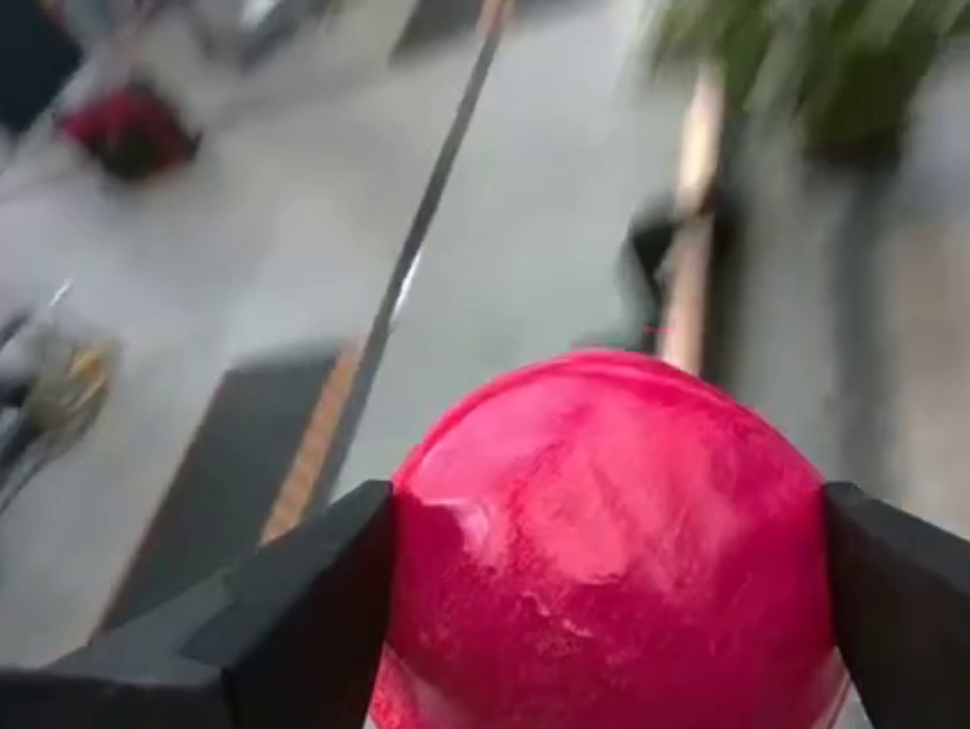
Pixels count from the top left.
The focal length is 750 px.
Are the gripper fingertips closer than 0.9 cm to the red apple near 601,566? True or false?
False
